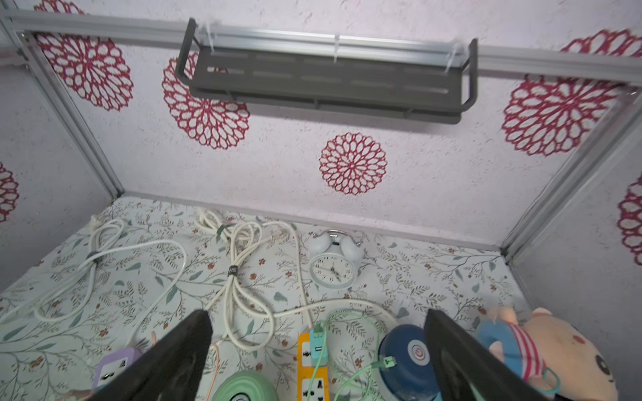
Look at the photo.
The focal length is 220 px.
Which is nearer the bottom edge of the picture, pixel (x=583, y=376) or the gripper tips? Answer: pixel (x=583, y=376)
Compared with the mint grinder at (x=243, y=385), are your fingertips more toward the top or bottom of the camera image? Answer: top
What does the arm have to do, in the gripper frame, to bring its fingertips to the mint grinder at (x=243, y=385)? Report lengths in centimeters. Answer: left 9.7, down 24.0 and forward 9.2
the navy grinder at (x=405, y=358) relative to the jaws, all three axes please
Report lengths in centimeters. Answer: right 11.9, down 23.7 and forward 12.2
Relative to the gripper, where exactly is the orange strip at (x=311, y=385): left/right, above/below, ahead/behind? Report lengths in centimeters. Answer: left 1.2, down 32.0 and forward 13.0
